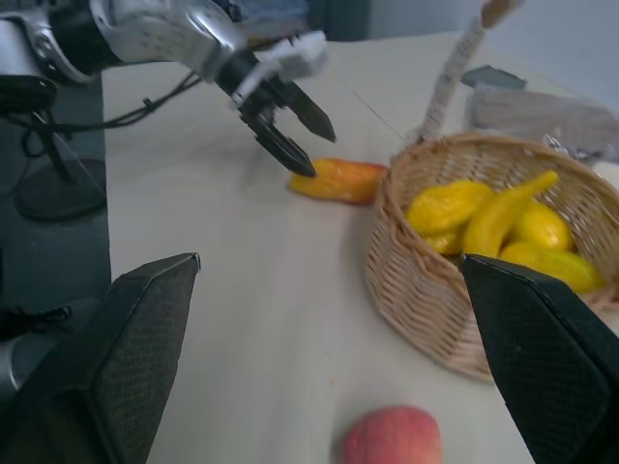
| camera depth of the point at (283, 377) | 0.282 metres |
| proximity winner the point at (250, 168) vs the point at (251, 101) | The point at (251, 101) |
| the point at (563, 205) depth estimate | 0.346 metres |
